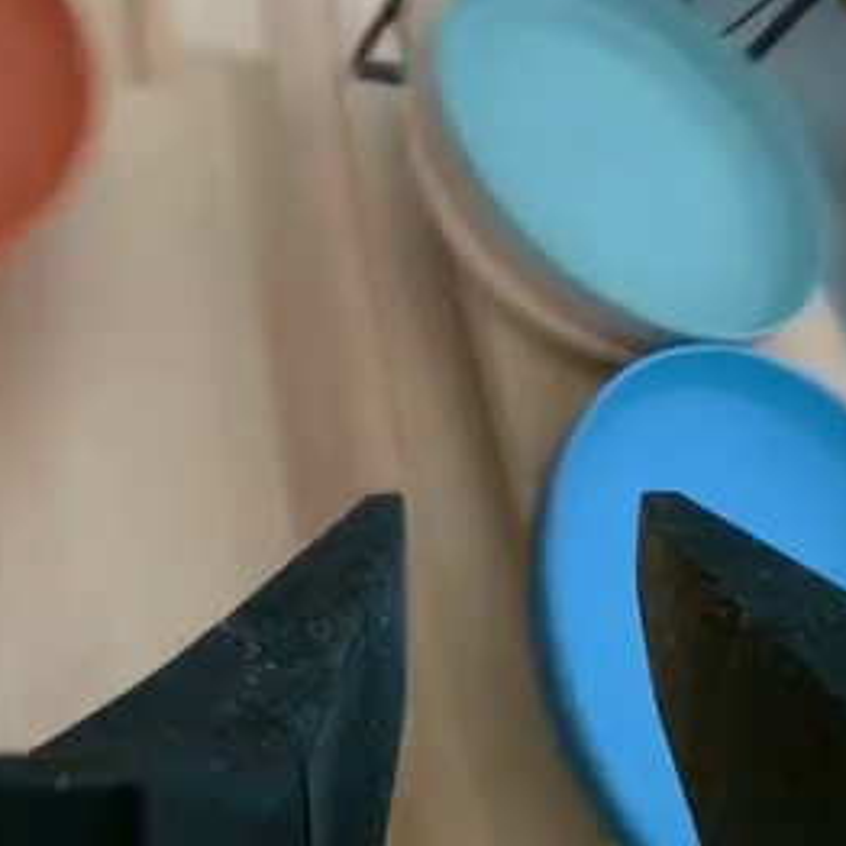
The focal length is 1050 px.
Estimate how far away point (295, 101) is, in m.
0.46
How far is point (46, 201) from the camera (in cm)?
30.2
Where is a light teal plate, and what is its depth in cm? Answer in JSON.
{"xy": [631, 146], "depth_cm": 46.5}
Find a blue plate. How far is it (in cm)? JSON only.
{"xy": [711, 424], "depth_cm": 38.3}
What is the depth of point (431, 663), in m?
0.37
